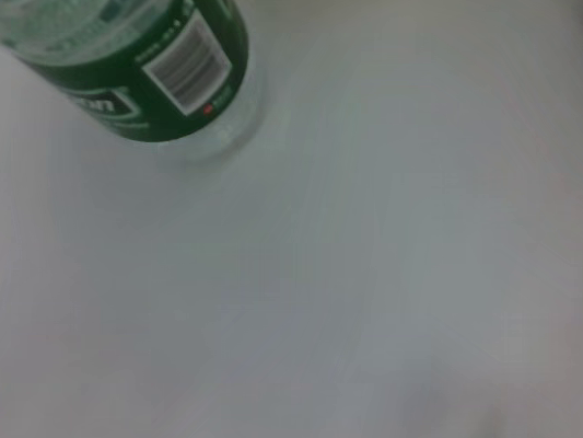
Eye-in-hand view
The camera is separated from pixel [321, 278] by 220 millimeters.
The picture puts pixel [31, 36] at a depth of 153 millimeters.
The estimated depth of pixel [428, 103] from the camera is 228 millimeters.
